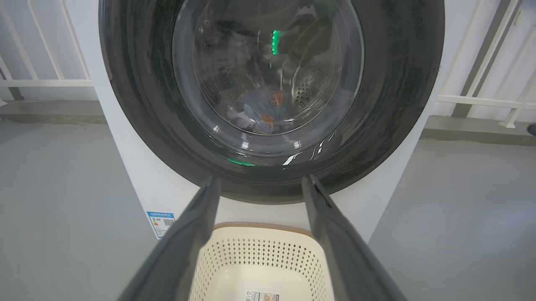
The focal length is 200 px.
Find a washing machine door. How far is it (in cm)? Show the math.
Location: (138, 104)
Opposite edges: (119, 102), (426, 102)
Size in the image = 426 − 119 = 307 px
Actual size ≈ 44.5 cm
Depth = focal length × actual size / size in the image = 200 × 44.5 / 307 = 29.0 cm
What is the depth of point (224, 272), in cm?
47.6
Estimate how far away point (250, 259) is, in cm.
48.9
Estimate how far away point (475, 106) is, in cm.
113.3
